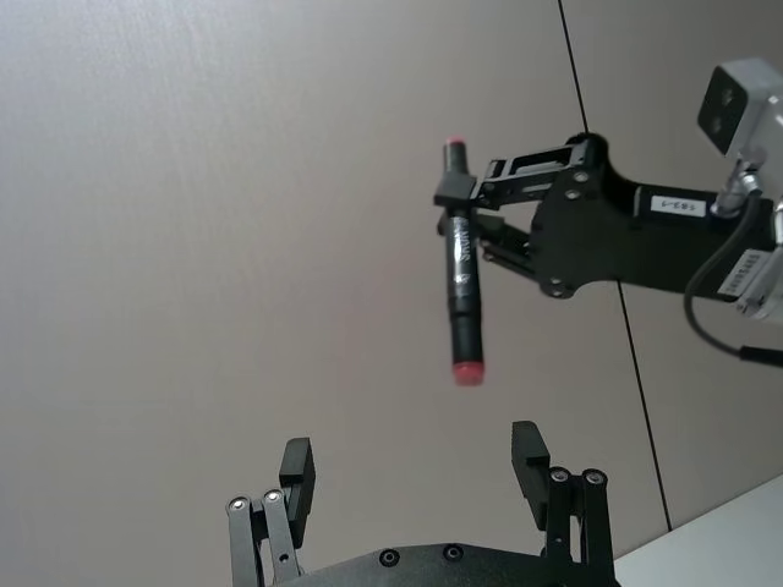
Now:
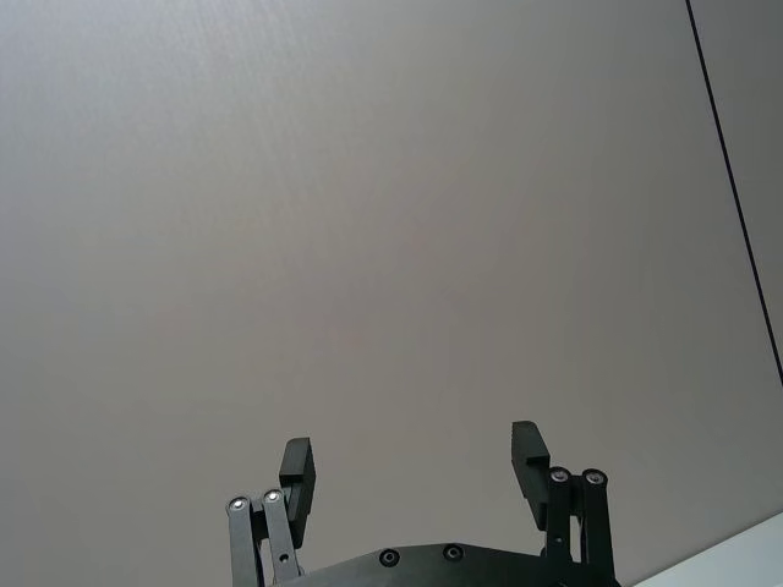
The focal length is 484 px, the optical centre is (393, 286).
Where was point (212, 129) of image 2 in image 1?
[121, 134]
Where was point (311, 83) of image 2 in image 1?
[228, 104]
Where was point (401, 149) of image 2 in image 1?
[310, 176]
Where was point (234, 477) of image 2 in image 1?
[100, 491]
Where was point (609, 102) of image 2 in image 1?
[506, 156]
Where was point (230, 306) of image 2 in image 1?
[119, 310]
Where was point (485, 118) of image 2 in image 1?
[392, 156]
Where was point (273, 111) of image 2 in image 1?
[186, 125]
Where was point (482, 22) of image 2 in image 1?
[396, 72]
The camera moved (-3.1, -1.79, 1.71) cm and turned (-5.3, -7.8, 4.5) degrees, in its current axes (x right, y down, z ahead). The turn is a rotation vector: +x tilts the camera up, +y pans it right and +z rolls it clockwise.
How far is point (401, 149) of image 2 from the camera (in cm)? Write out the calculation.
In image 1: (310, 176)
Lens distortion: small
Corrected for the turn = (310, 176) rotated by (5.3, 7.8, -4.5) degrees = (365, 134)
Disparity in x = 365 - 401 = -36 px
Pixels from centre = 365 - 393 = -28 px
Depth = (focal length * move right - pixels from centre * move ahead) / disparity = (484 * (-3.1) - (-28) * 1.71) / (-36) = (-1500.4 - (-47.88)) / (-36) = -1452.52 / (-36) = 40.3 cm
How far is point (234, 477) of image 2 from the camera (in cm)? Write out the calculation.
In image 1: (100, 491)
Lens distortion: small
Corrected for the turn = (100, 491) rotated by (5.3, 7.8, -4.5) degrees = (205, 446)
Disparity in y = 446 - 477 = -31 px
Pixels from centre = 446 - 286 = 160 px
Depth = (focal length * move down - pixels from centre * move ahead) / disparity = (484 * (-1.79) - 160 * 1.71) / (-31) = (-866.36 - 273.6) / (-31) = -1139.96 / (-31) = 36.8 cm
